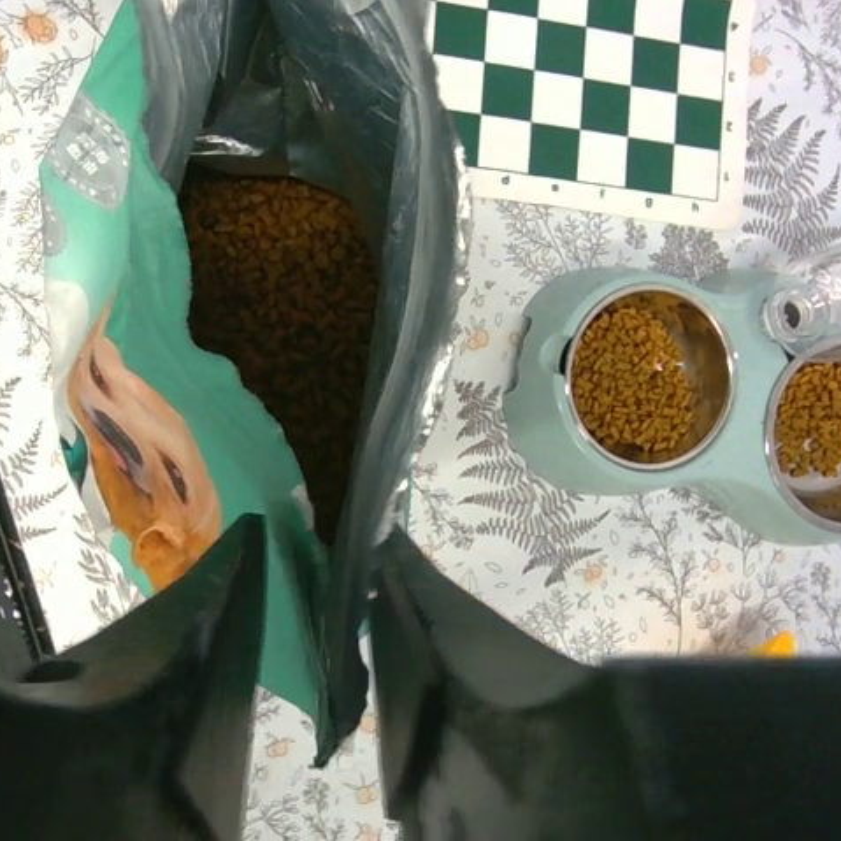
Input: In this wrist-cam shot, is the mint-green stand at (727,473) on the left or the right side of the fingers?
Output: Looks like right.
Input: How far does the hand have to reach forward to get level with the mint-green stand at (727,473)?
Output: About 21.3 centimeters along the axis.
